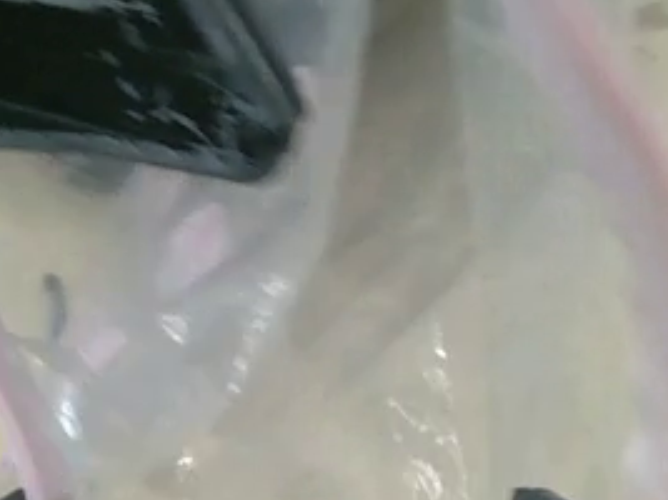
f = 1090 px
<question>I need the actual distance from the spot at pixel (484, 221) to the spot at pixel (419, 41), not the on-screen one. A rough figure will do.</question>
<answer>~83 millimetres</answer>
<question>Give me the range from the camera to the spot at pixel (419, 41). A rough figure will do.</question>
<answer>~427 millimetres</answer>
<question>Where along the depth axis is the spot at pixel (484, 221), counting from the camera? A rough figure will do.</question>
<answer>~389 millimetres</answer>
<question>How far is the spot at pixel (21, 43) from where the picture was taken? A rough figure will do.</question>
<answer>~141 millimetres</answer>
<question>depth from camera for the spot at pixel (238, 66)
A rough figure will do.</question>
<answer>~150 millimetres</answer>
